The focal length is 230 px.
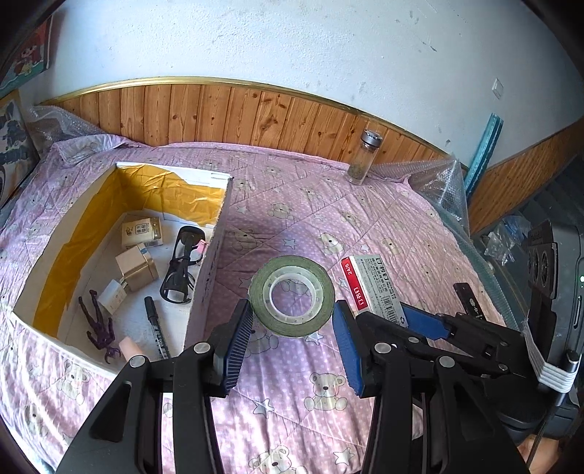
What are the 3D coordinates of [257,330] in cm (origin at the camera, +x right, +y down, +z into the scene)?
(-4.9, 11.7, 29.7)

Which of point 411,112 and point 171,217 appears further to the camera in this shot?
point 411,112

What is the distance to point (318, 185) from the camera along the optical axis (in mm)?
629

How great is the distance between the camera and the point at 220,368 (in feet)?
0.233

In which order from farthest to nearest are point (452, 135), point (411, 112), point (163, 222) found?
point (452, 135) → point (411, 112) → point (163, 222)

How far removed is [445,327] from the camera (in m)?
0.130

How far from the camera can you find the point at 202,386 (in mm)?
60

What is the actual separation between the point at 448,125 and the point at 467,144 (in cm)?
20.0

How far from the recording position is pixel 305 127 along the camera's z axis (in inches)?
25.69

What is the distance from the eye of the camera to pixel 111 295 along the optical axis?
0.228m

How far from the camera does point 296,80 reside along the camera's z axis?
1.752ft

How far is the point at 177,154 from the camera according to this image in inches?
22.16

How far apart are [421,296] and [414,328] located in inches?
13.52

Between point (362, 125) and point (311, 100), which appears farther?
point (362, 125)

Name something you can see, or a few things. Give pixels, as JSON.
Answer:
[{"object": "glass bottle", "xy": [362, 156]}, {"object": "open white cardboard box", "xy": [207, 277]}, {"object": "green tape roll", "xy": [292, 296]}]

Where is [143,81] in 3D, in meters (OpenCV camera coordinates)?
(-0.438, -0.492, 0.413)

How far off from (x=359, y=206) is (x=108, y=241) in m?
0.607

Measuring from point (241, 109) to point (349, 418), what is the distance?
765 mm
